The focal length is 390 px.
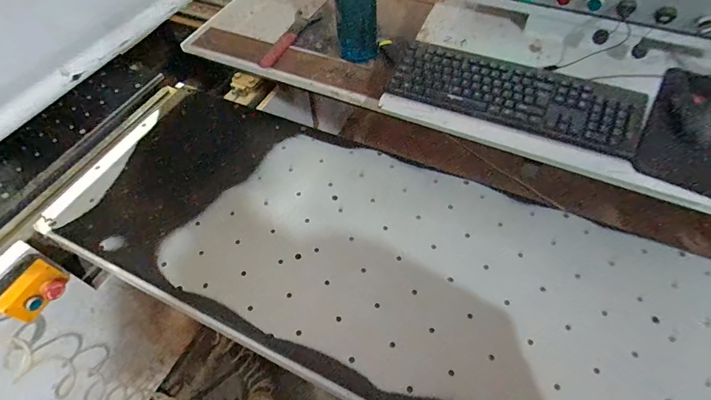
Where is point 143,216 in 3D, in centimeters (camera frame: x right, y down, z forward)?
(-44.6, 3.5, 82.0)

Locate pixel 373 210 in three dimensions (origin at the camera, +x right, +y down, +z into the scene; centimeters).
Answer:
(3.7, 2.0, 79.1)

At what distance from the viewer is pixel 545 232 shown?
736 millimetres

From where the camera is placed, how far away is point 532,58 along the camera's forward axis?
767mm

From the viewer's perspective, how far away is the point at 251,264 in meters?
0.731

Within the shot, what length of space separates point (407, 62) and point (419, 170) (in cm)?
22.2

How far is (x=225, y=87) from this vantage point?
1333 millimetres

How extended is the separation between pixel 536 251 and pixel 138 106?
39.40 inches

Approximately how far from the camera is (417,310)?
667 mm

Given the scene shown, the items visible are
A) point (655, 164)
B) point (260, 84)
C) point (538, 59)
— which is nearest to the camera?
point (655, 164)

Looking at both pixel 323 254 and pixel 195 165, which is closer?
pixel 323 254

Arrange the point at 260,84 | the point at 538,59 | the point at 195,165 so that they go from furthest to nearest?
1. the point at 260,84
2. the point at 195,165
3. the point at 538,59

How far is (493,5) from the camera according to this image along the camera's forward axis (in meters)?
0.766

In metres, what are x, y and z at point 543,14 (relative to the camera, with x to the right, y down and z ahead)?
(0.351, -0.347, 0.729)

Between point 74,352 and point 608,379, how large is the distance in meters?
1.151

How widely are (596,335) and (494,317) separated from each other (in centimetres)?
16.0

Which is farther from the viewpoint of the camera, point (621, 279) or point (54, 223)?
point (54, 223)

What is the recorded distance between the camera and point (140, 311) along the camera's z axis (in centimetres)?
112.5

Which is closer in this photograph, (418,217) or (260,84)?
(418,217)

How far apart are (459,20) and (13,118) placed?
788 mm

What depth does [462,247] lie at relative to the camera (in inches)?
28.61

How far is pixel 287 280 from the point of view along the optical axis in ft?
2.339

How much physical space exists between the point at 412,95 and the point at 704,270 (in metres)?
0.596
